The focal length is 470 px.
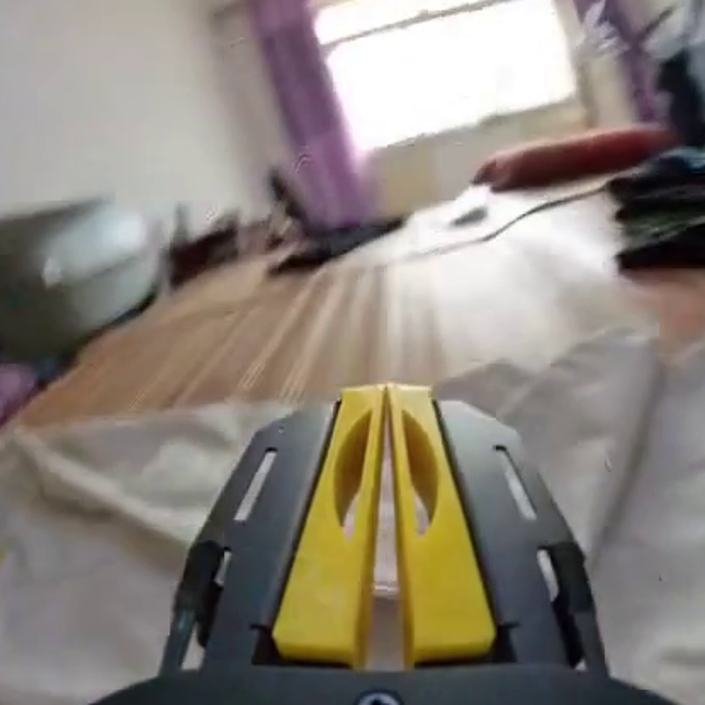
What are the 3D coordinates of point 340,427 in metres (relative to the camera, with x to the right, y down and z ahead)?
(-0.003, 0.016, 0.101)

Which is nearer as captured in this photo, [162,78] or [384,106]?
[162,78]

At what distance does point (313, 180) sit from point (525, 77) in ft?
7.738

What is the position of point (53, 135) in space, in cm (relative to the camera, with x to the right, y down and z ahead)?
(-143.3, -100.0, 186.5)

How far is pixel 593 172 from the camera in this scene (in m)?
1.408

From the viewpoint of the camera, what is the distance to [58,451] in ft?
1.981

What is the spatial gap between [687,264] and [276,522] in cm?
63.6

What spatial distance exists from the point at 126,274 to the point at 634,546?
7.908ft

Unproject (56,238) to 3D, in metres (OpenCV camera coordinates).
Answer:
(-1.287, -0.473, 1.810)

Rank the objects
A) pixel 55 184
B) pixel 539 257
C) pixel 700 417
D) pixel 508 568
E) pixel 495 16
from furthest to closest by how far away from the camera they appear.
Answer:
pixel 495 16
pixel 55 184
pixel 539 257
pixel 700 417
pixel 508 568

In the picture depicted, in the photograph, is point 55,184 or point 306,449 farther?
point 55,184

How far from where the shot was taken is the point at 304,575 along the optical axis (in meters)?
0.070

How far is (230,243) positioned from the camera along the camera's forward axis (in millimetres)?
2588

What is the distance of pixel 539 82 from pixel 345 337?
179.14 inches

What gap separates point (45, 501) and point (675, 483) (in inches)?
25.92

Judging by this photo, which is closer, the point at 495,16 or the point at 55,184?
the point at 55,184

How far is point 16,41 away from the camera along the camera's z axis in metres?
1.599

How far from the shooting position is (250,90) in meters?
4.122

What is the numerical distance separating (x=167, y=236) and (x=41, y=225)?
3.416ft

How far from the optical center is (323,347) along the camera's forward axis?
0.763 m

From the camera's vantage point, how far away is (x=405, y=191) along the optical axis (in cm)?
445.1

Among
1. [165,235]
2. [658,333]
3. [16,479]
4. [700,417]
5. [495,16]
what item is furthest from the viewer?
[495,16]

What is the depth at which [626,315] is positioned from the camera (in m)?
0.477
